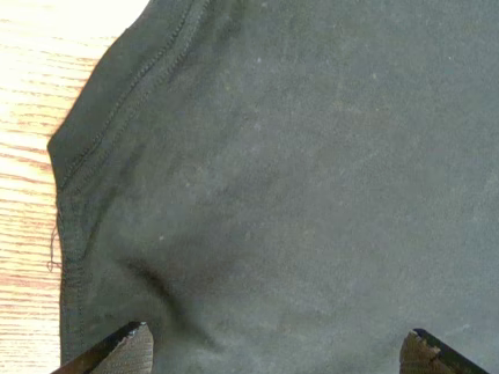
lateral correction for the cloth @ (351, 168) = right
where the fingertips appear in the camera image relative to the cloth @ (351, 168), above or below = below
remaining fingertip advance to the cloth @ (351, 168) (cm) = 14.1
